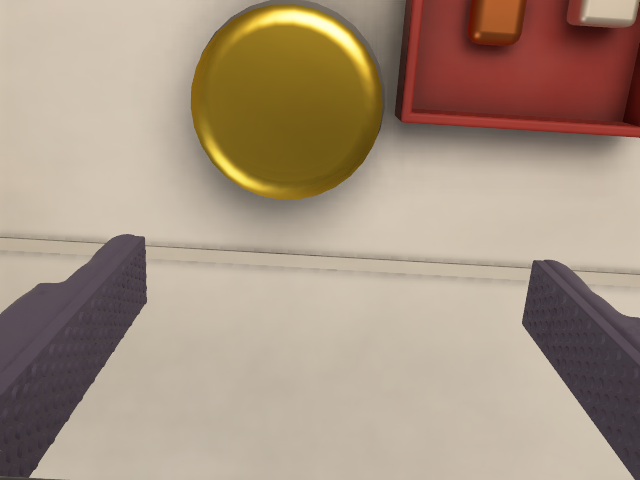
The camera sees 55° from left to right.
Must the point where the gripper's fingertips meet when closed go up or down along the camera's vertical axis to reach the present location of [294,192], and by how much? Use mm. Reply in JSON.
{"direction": "up", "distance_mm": 38}

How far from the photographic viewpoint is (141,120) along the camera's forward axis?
1.172ft

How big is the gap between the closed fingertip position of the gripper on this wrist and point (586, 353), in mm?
81

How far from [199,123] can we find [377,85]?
0.297ft

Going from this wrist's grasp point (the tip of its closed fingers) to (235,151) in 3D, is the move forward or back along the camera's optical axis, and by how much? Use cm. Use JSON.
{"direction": "forward", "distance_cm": 10.2}

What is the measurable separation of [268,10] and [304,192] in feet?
0.295

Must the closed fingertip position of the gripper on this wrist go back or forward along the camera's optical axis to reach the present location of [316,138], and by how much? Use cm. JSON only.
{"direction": "forward", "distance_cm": 10.0}

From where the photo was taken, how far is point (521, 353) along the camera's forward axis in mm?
406

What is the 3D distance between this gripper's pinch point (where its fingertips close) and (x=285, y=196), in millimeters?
119

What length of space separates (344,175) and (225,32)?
0.091 meters

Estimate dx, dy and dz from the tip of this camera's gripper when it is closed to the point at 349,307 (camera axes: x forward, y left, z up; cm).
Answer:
(18.7, -1.3, -3.0)

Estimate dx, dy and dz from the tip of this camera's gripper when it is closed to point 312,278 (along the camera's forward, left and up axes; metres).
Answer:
(0.181, 0.011, -0.011)

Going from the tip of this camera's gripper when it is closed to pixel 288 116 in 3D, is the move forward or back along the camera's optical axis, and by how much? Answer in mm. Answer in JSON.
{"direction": "forward", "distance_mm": 97}

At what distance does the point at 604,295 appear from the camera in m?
0.393

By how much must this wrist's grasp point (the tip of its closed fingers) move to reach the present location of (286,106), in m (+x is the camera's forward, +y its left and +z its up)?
(0.095, 0.023, 0.080)

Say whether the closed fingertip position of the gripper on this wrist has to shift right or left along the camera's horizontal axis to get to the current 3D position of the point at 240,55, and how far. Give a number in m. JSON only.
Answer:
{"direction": "left", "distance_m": 0.044}

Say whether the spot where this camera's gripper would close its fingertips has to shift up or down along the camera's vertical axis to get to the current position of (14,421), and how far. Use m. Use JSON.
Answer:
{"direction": "down", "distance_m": 0.021}

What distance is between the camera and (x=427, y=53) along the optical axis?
33.9cm

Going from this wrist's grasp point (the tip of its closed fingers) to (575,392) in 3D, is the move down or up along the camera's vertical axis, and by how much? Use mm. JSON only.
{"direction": "down", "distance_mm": 28}

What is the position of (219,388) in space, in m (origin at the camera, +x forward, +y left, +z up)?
(0.413, 0.068, -0.100)
